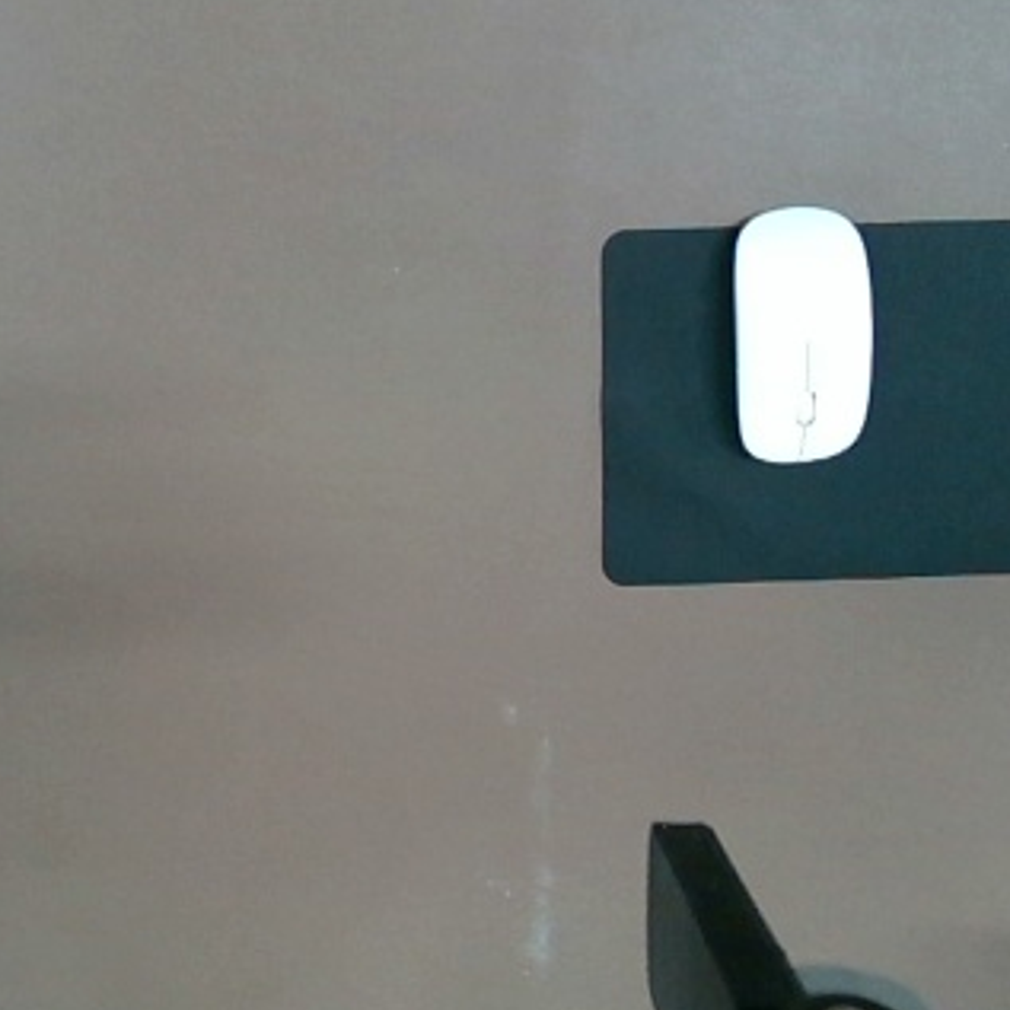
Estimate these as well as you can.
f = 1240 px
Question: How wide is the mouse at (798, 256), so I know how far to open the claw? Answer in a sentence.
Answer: The estimated width of the mouse at (798, 256) is 58mm.

